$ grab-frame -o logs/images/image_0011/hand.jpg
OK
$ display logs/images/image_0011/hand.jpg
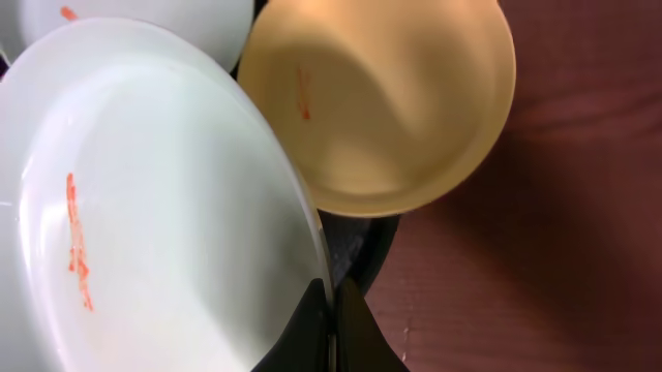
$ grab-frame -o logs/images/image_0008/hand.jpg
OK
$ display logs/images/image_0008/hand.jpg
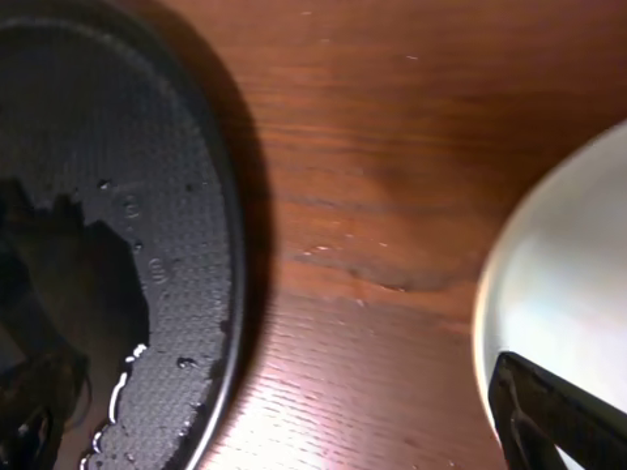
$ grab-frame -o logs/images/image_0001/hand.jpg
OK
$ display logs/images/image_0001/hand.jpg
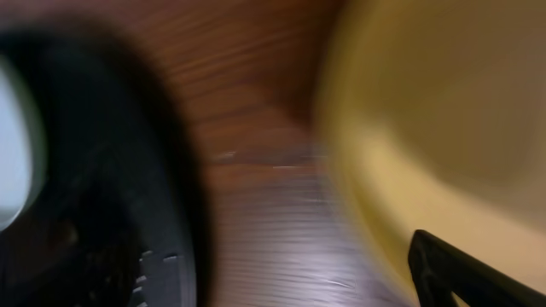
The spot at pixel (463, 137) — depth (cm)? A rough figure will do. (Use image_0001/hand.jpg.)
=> Approx. 12 cm.
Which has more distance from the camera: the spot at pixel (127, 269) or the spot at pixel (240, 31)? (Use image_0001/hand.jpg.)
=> The spot at pixel (240, 31).
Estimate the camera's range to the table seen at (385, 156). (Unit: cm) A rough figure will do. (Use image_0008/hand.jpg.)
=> Approx. 21 cm.
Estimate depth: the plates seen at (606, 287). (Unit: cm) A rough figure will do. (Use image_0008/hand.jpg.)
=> Approx. 19 cm.
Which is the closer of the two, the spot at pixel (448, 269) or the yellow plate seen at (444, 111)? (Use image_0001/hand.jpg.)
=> The spot at pixel (448, 269).
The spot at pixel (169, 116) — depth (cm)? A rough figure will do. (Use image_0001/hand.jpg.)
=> Approx. 19 cm.
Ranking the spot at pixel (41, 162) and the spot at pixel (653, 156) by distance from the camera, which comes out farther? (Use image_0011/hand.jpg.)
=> The spot at pixel (653, 156).
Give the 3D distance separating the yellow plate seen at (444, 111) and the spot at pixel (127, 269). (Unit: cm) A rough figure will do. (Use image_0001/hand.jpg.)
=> Approx. 14 cm.
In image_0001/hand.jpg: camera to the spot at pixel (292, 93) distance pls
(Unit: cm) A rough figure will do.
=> Approx. 15 cm.
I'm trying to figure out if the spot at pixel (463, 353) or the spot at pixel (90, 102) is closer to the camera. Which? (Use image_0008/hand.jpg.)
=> The spot at pixel (463, 353).
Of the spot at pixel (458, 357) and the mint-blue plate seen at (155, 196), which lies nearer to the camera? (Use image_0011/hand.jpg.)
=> The mint-blue plate seen at (155, 196).
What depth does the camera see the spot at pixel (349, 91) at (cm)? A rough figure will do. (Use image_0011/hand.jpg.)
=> Approx. 25 cm.
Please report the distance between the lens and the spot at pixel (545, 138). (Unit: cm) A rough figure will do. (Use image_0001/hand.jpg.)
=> Approx. 11 cm.
